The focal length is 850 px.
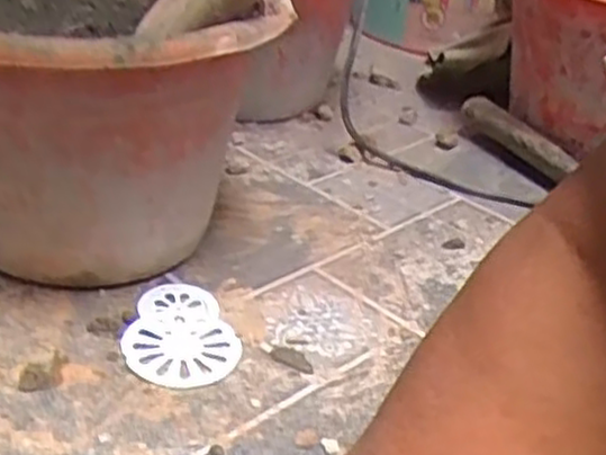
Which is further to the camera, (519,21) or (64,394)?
(519,21)

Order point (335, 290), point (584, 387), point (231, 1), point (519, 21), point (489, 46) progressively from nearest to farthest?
point (584, 387) → point (231, 1) → point (335, 290) → point (519, 21) → point (489, 46)

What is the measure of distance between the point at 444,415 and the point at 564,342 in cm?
4.9

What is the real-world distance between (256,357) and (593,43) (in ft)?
1.55

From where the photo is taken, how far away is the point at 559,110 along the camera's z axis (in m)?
0.87

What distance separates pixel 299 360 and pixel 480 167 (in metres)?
0.40

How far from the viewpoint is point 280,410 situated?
51.4cm

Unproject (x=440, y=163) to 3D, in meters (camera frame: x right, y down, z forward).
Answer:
(0.138, -0.064, 0.862)

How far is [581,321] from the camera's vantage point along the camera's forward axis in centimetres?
29.2

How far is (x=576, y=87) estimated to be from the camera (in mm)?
849

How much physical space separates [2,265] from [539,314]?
409mm

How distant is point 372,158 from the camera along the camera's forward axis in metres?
0.85

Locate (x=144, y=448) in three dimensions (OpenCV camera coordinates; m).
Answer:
(-0.089, 0.124, 0.473)

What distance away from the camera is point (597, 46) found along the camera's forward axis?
815 mm

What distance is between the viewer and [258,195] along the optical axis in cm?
76.2

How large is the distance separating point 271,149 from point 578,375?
0.59 metres

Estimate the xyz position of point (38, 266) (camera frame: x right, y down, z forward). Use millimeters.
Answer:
(-183, 27, 579)

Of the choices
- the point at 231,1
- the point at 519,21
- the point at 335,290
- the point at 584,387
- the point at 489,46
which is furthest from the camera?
the point at 489,46

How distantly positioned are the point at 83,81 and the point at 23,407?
193 mm

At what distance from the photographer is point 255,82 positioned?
865 mm

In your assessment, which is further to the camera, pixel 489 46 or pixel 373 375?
pixel 489 46

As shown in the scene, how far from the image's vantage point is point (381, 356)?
1.872ft

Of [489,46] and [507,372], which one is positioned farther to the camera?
[489,46]
